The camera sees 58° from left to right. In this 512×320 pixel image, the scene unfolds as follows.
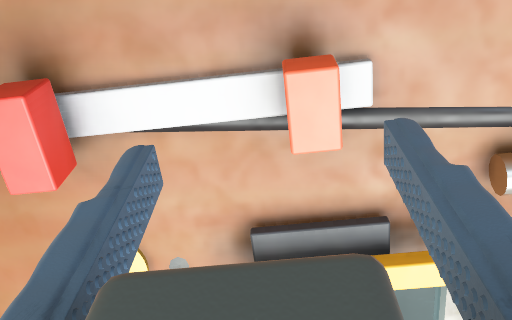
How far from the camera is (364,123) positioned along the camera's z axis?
30.8cm

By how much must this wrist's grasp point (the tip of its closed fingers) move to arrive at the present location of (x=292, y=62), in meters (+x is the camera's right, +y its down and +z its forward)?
(0.016, -0.053, 0.095)

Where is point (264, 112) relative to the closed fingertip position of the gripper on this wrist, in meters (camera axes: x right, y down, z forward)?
(0.001, -0.028, 0.131)

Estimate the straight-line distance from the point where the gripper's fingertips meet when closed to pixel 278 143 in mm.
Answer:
150

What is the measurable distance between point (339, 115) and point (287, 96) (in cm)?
3.1

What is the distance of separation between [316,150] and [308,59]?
5.2 cm

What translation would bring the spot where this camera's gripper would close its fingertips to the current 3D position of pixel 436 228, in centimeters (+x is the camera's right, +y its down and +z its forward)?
(3.8, 1.9, -5.7)

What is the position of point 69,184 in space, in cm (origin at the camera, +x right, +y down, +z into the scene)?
(-13.5, 1.8, 33.6)

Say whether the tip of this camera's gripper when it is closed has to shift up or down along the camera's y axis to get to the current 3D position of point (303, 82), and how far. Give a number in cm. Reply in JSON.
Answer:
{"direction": "up", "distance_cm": 3.9}

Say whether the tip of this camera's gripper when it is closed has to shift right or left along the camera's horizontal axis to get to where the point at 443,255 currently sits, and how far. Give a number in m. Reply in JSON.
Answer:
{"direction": "right", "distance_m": 0.039}

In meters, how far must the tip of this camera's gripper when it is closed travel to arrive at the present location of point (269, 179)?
0.163

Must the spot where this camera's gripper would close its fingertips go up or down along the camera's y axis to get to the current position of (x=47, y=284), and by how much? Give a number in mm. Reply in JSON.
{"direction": "down", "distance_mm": 30}

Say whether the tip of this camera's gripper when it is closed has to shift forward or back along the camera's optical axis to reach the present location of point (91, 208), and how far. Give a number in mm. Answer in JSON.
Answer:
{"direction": "back", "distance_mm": 39}

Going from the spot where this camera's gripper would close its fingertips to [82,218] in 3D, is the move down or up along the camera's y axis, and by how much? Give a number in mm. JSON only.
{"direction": "down", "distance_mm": 18}

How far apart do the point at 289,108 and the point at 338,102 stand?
27 millimetres

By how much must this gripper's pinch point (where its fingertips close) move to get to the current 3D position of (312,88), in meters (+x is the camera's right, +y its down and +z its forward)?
(0.026, -0.036, 0.084)

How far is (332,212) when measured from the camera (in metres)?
0.342

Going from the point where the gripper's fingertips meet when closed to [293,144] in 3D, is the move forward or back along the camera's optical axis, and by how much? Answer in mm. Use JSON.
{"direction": "forward", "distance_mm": 99}

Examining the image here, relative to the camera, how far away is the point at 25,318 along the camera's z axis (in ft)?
0.304

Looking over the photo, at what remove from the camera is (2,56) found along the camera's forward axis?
0.295m
